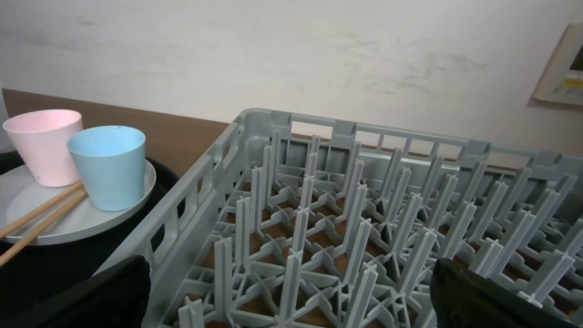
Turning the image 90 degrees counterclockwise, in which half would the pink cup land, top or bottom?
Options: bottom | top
bottom
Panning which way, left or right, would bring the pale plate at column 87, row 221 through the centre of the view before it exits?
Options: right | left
left
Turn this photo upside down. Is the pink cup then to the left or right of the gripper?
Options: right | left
right
